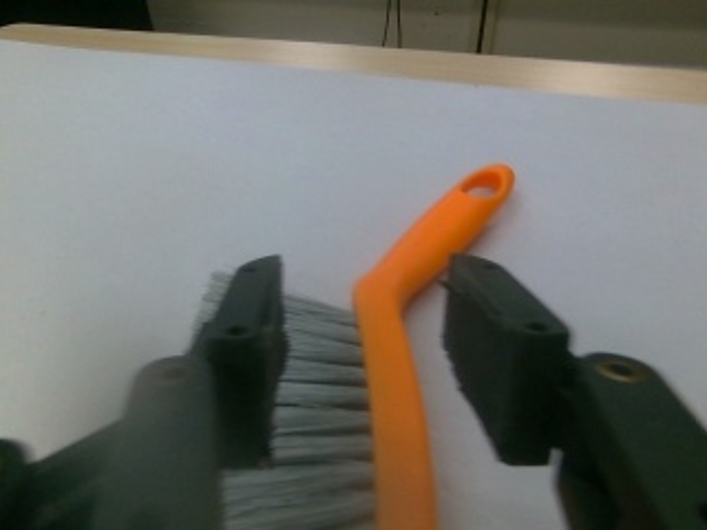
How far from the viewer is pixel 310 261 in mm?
215

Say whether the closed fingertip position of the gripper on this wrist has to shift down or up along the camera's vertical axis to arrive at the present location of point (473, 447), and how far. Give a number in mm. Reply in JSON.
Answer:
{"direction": "down", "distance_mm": 51}

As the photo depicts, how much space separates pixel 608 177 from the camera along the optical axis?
247 millimetres

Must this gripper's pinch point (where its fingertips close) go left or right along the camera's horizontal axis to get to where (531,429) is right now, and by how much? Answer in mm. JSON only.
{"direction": "right", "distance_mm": 26}

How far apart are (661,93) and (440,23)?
110.9 centimetres

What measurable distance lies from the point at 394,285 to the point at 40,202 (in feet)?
0.68

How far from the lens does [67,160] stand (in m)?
0.29

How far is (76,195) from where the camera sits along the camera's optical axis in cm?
25.9

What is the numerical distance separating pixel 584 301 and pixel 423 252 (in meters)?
0.07

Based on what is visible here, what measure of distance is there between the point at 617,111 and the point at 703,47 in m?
1.17

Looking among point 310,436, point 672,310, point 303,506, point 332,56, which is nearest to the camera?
point 303,506

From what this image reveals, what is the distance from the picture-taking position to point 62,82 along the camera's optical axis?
1.229 ft

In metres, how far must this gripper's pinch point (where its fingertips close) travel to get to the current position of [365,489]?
0.06

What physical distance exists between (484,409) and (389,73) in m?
0.35

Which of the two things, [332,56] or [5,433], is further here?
[332,56]

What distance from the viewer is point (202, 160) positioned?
0.28 m

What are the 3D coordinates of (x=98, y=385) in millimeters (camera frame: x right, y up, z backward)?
(-95, -45, -172)

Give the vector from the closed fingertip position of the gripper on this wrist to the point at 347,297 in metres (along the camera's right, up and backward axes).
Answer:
(-0.004, -0.007, -0.086)

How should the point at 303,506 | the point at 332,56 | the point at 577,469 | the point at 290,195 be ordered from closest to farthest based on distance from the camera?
1. the point at 577,469
2. the point at 303,506
3. the point at 290,195
4. the point at 332,56

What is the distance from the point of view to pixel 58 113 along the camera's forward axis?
336 mm

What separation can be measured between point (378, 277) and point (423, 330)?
1.06 inches

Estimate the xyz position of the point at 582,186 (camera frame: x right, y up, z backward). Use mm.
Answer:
(112, 39, -244)

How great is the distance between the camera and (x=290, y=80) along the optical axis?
350mm

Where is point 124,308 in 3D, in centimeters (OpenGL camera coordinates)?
(-9.8, -1.8, -19.8)

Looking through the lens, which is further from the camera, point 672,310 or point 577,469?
point 672,310

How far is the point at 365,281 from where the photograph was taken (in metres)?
0.19

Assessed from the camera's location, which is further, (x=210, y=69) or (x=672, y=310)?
(x=210, y=69)
